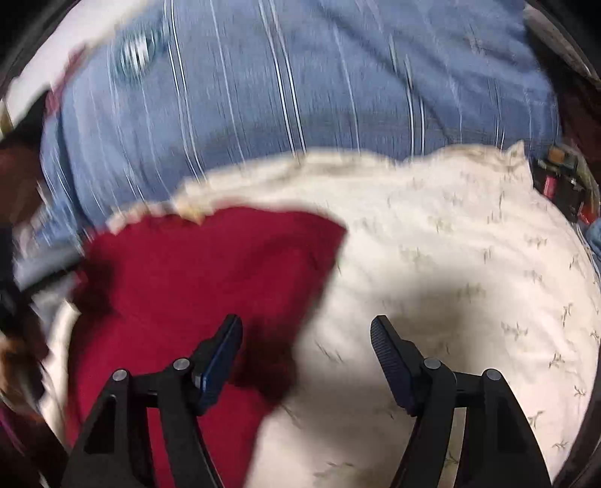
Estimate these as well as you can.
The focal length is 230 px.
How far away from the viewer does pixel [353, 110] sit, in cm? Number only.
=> 22.7
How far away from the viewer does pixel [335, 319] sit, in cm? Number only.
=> 14.9
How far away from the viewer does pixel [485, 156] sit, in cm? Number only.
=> 20.8
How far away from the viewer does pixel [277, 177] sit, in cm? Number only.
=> 27.9
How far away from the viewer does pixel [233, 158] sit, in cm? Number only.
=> 28.4
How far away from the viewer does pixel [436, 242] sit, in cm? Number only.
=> 16.9
